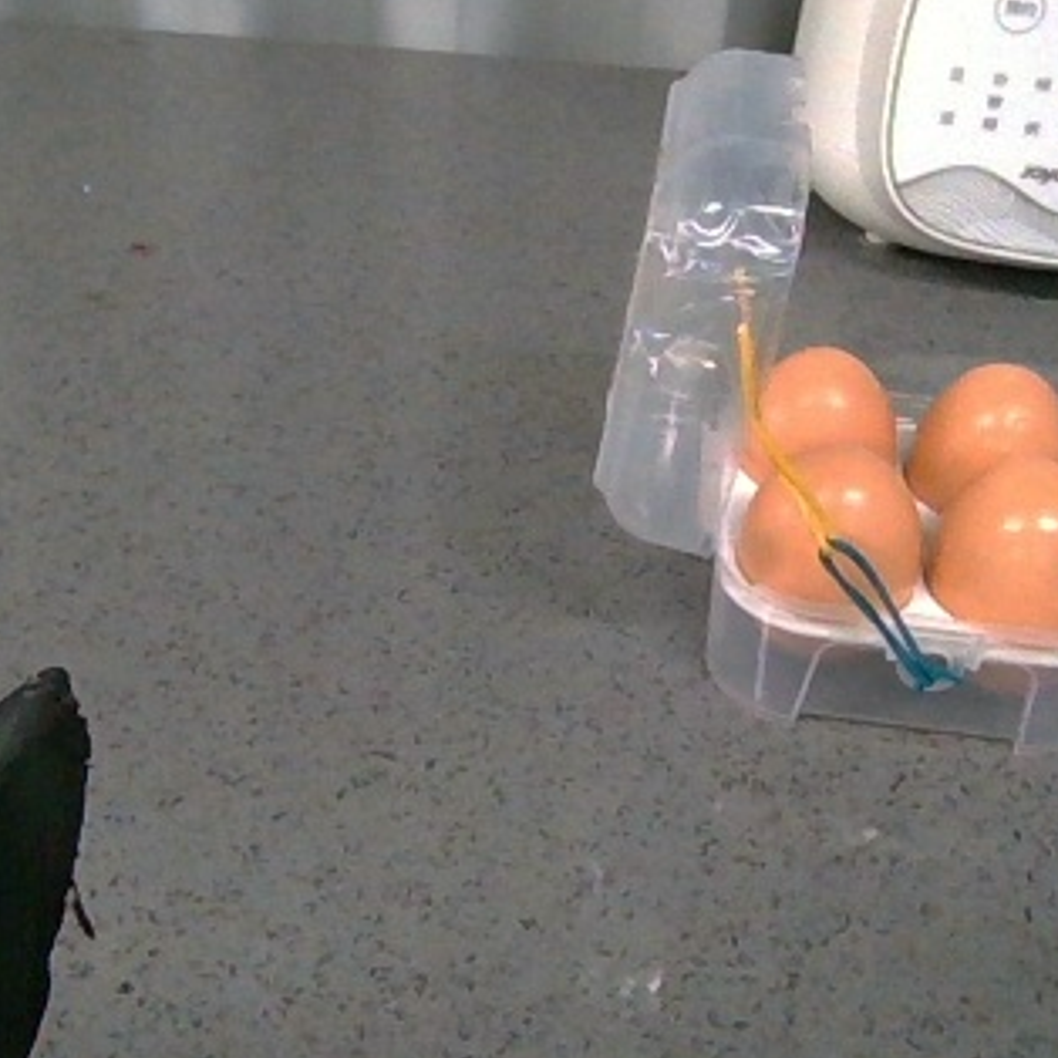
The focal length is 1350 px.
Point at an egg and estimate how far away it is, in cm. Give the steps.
Position in the image: (1025, 554)
Endpoints: (1018, 629), (1030, 454)
Apparent size = sqrt((1030 - 1018)^2 + (629 - 454)^2) = 175 px
Physical size: about 4.3 cm
Depth = focal length * physical size / apparent size = 1350 * 4.3 / 175 = 33.2 cm
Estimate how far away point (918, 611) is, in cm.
31.6
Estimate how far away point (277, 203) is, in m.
0.587
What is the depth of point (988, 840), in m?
0.302
